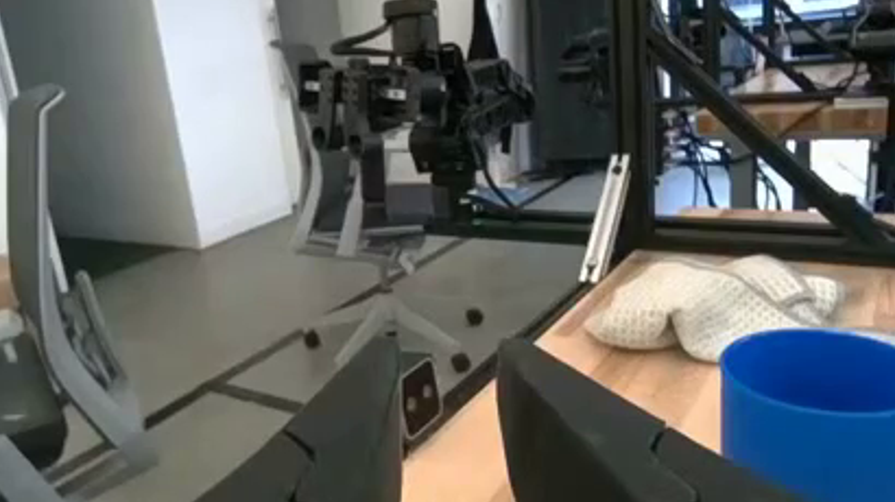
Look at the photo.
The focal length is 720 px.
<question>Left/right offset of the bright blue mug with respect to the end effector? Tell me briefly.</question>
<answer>Just about 161 millimeters to the right.</answer>
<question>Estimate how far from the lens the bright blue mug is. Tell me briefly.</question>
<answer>281 millimeters.</answer>
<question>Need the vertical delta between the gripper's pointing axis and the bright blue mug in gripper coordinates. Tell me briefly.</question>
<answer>You need 106 millimeters down.</answer>
